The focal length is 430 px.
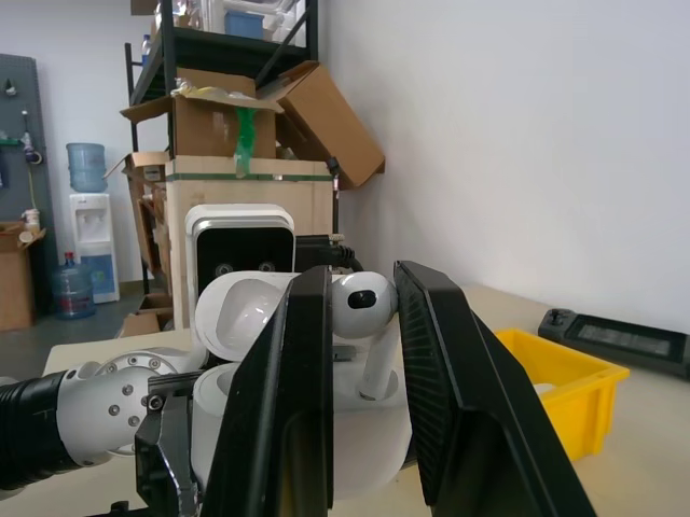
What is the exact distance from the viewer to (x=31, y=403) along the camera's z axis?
221 mm

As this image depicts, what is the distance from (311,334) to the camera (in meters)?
0.067

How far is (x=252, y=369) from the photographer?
0.066 m

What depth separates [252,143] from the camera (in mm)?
1136

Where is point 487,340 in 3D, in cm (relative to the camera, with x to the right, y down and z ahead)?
(2.4, 1.3, 6.8)

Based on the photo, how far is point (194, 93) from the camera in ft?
3.449

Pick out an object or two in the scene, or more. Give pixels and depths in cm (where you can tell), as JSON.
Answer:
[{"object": "plain white wall", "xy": [518, 139]}, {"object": "water cooler", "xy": [90, 232]}, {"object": "tiny white stemmed earbud", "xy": [364, 323], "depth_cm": 9.2}, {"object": "metal rack", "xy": [215, 66]}]

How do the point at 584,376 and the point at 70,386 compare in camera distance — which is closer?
the point at 70,386

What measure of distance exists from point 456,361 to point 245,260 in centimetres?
14.1

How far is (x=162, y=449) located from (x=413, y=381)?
0.323 feet

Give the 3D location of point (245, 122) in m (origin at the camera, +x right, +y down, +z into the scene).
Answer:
(-0.247, -0.365, 1.121)

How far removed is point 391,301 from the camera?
0.094m

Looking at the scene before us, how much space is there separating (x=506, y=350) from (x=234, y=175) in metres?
1.138

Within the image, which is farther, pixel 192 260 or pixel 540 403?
pixel 192 260

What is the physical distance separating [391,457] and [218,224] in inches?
4.55

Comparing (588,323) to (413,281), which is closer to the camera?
(413,281)

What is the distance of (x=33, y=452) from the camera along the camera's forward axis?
8.54 inches

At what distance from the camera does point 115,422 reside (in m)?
0.221
